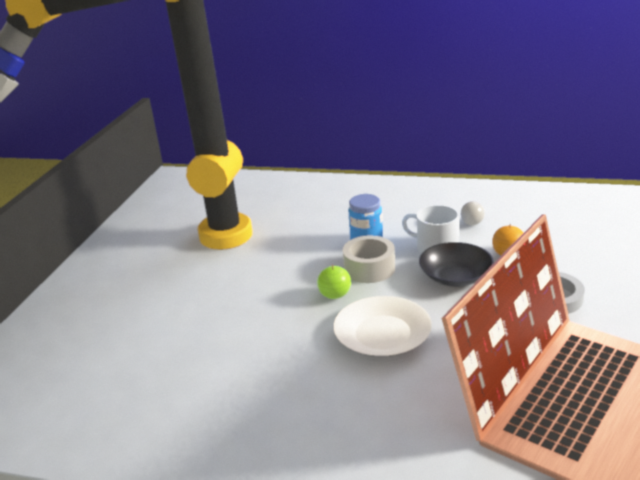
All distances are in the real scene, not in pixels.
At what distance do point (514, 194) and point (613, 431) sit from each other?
76.6 centimetres

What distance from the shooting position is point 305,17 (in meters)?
3.621

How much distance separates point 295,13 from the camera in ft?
11.885

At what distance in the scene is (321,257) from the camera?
1550mm

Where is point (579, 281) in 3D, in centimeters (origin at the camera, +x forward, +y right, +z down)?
(136.1, 47.7, 7.6)

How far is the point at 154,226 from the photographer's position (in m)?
1.726

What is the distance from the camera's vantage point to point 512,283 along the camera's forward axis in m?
1.132

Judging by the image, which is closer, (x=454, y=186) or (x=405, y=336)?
(x=405, y=336)

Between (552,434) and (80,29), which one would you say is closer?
(552,434)

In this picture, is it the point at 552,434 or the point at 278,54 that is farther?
the point at 278,54

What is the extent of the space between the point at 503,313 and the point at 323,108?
2.856 metres

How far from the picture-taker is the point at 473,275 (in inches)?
56.72

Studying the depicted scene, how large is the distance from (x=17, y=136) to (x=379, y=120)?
219.8 cm

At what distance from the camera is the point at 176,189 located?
1889 millimetres

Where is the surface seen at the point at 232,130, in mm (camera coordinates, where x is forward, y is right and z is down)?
(4041, -477, -597)

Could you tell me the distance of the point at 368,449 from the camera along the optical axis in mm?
1081

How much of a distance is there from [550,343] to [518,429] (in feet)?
0.681
